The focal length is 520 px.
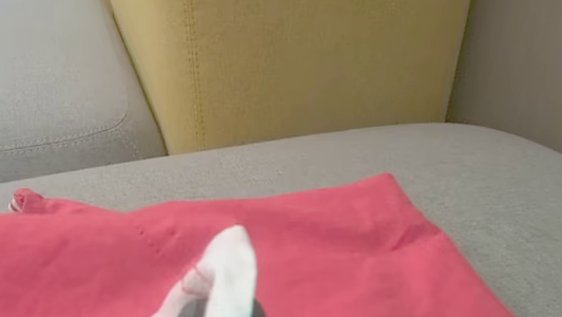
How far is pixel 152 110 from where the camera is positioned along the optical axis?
0.672 metres

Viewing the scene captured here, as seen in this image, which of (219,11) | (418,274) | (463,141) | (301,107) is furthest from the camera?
(301,107)

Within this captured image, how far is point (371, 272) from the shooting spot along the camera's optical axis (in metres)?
0.215

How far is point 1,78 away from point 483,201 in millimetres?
559

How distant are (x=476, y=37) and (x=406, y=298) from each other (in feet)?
1.496

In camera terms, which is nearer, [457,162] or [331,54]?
[457,162]

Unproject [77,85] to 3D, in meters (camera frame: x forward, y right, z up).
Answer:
(0.630, -0.244, 0.089)

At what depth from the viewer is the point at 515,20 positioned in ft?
1.810

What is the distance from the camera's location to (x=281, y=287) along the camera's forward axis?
0.642 feet

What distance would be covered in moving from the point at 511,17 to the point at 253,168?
320 millimetres

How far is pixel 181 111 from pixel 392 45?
0.217 metres

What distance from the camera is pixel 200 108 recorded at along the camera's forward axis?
53.4 cm

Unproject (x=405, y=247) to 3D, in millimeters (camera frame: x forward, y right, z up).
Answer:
(234, 55, -39)

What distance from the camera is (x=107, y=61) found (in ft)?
2.437

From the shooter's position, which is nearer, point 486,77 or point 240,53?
point 240,53

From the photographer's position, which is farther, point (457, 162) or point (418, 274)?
point (457, 162)

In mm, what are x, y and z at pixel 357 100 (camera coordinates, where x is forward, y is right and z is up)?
(566, 76, 56)

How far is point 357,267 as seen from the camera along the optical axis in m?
0.217

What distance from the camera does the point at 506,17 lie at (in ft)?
1.837

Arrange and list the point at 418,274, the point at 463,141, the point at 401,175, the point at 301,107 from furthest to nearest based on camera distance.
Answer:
1. the point at 301,107
2. the point at 463,141
3. the point at 401,175
4. the point at 418,274

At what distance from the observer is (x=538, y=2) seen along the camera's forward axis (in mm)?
528

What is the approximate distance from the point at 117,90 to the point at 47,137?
134mm

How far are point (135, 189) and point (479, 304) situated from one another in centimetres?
23.1
